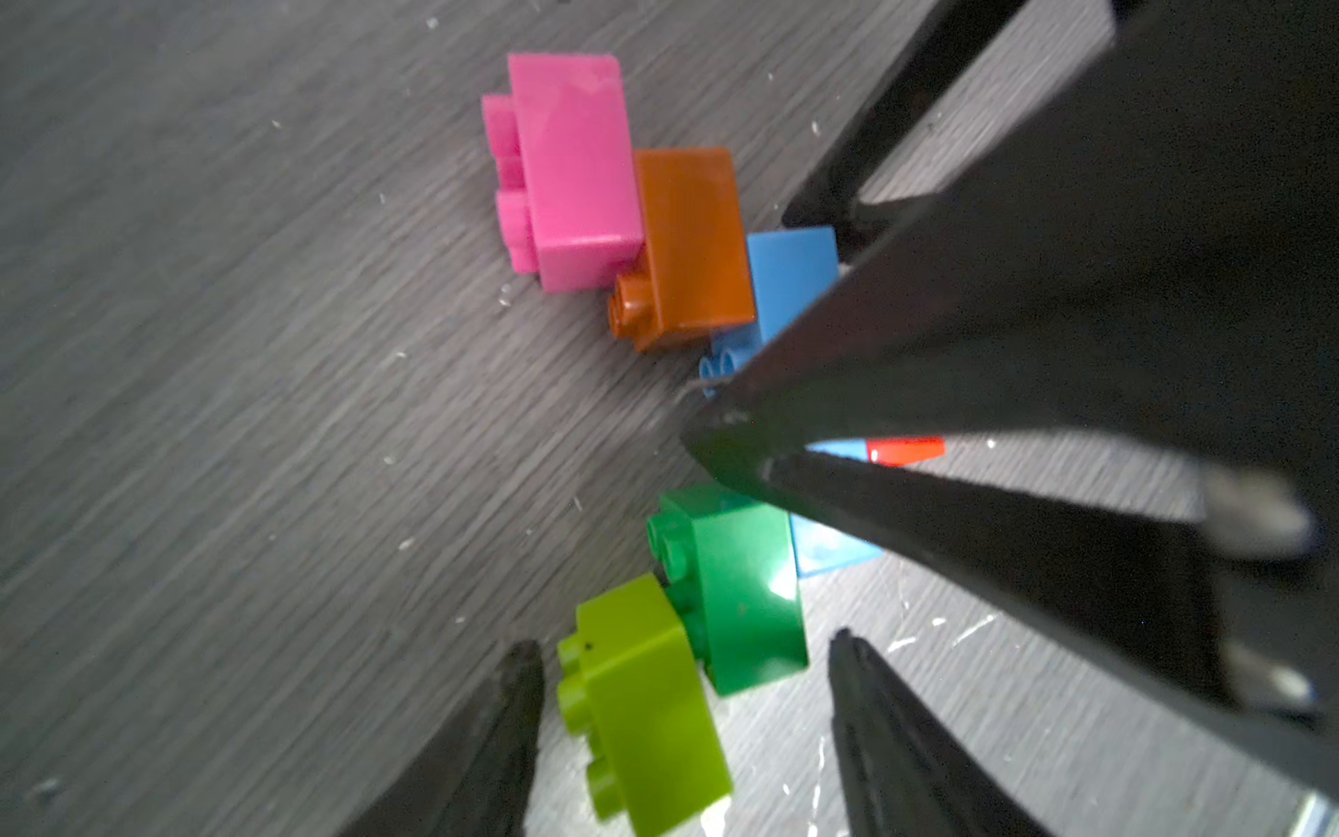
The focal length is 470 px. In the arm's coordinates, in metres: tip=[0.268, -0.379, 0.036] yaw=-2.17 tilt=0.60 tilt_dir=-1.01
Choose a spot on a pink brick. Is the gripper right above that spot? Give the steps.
Pink brick: pixel (560, 141)
Going straight down, the gripper lands at: (682, 667)
Error right in the image ≈ -0.025 m
Error up in the image ≈ 0.091 m
Image right, in the arm's axes = (cos(yaw), sin(yaw)) = (cos(-2.17), sin(-2.17)) = (-0.564, -0.826)
Image up, in the arm's axes = (-sin(yaw), cos(yaw)) = (0.826, -0.564)
Move = error right * image right + error up * image up = -0.025 * (-0.564, -0.826) + 0.091 * (0.826, -0.564) = (0.089, -0.031) m
Goal = tip + move = (0.268, -0.379) + (0.089, -0.031) = (0.357, -0.410) m
Distance to move = sqrt(0.089^2 + (-0.031)^2) = 0.094 m
Lined up (within 0.02 m)? 0.094 >= 0.02, so no
